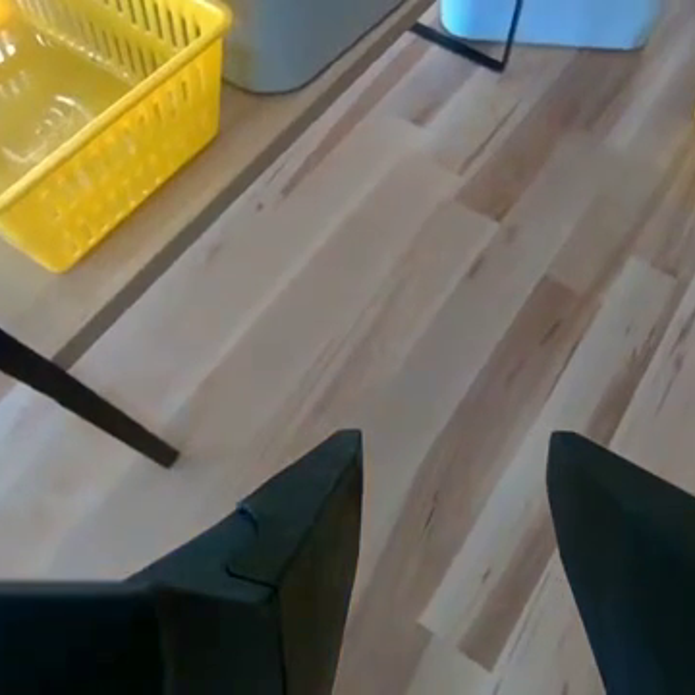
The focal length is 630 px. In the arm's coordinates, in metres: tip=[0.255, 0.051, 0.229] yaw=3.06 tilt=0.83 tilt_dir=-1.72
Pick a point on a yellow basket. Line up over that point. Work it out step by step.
Yellow basket: pixel (33, 105)
Spot straight below the gripper: (400, 605)
Gap right in the image ≈ -0.165 m
Gap up in the image ≈ 0.183 m
Image right, in the arm's axes = (cos(yaw), sin(yaw)) = (cos(3.06), sin(3.06)) = (-0.997, 0.082)
Image up, in the arm's axes = (-sin(yaw), cos(yaw)) = (-0.082, -0.997)
Move = gap right · image right + gap up · image up = -0.165 · (-0.997, 0.082) + 0.183 · (-0.082, -0.997) = (0.149, -0.196) m
Goal = tip + move = (0.255, 0.051) + (0.149, -0.196) = (0.404, -0.145) m
Distance to move = √(0.149² + (-0.196)²) = 0.246 m
Already lined up (within 0.02 m)? 0.246 ≥ 0.02, so no
